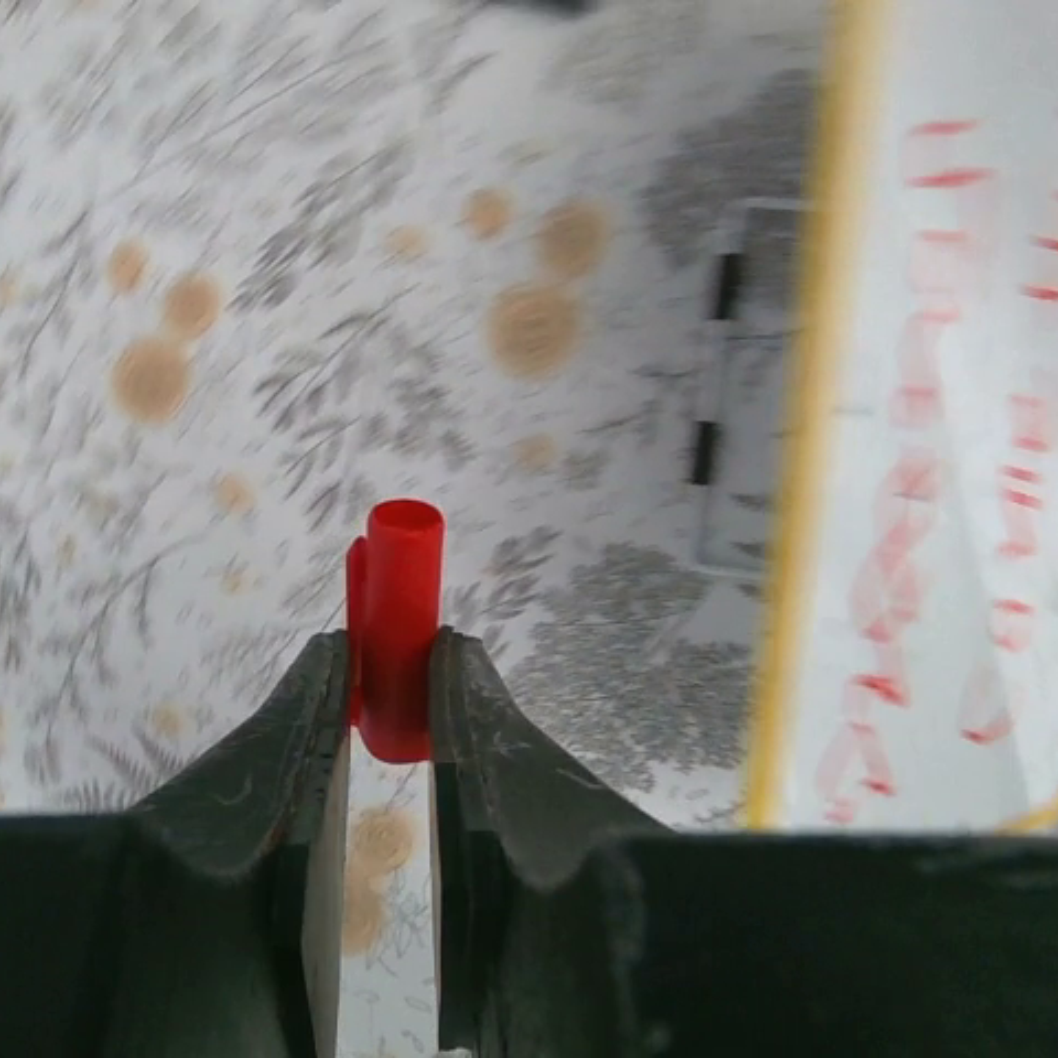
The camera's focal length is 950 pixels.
Input: What's the grasp width for the red-capped marker at (395, 556)? (Unit: centimeters) Answer in JSON.
Output: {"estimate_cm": 1.3}
